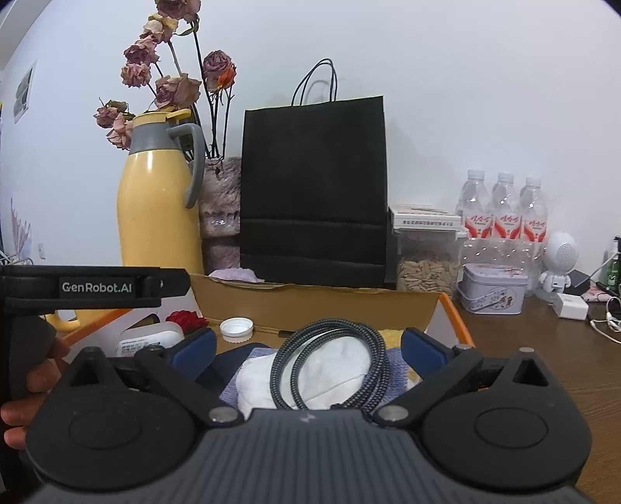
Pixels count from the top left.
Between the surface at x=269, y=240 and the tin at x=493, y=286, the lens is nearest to the tin at x=493, y=286.
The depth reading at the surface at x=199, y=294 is 37.1 centimeters.
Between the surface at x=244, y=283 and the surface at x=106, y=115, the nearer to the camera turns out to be the surface at x=244, y=283.
